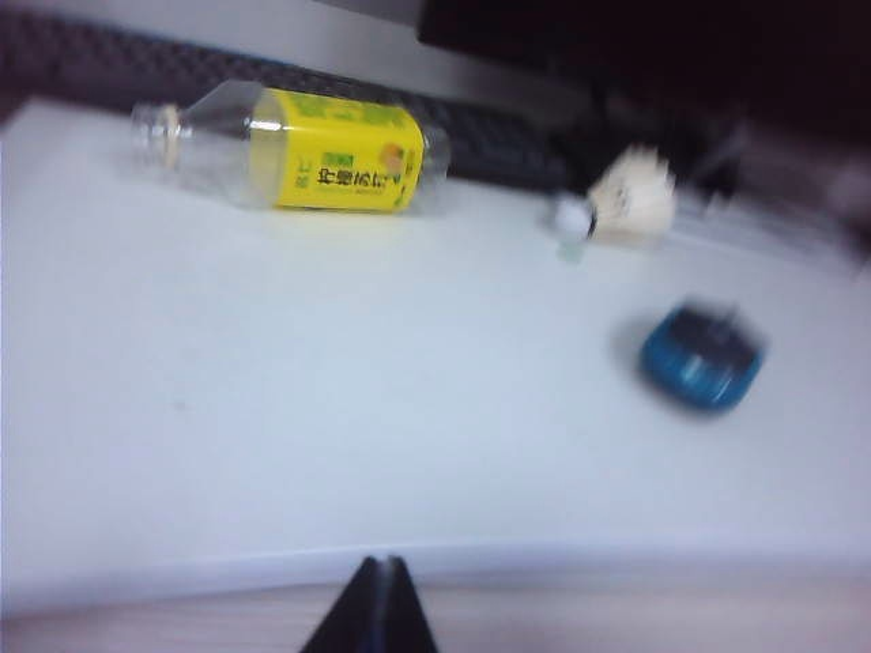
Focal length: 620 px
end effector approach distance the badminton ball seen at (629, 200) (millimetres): 373
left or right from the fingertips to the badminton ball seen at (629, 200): right
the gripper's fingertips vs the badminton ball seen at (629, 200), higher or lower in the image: lower
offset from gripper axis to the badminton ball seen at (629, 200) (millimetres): right: 137, down: 57
